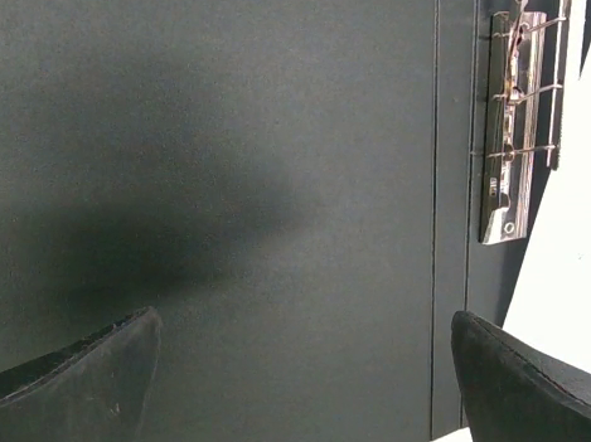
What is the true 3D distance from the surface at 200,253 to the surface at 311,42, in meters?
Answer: ~0.083 m
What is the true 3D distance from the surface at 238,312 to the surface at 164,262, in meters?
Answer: ~0.035 m
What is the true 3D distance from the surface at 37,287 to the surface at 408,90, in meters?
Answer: ~0.149 m
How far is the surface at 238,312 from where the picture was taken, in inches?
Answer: ~7.4 in
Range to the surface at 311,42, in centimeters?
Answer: ~17.5 cm
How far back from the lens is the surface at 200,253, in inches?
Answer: ~7.0 in
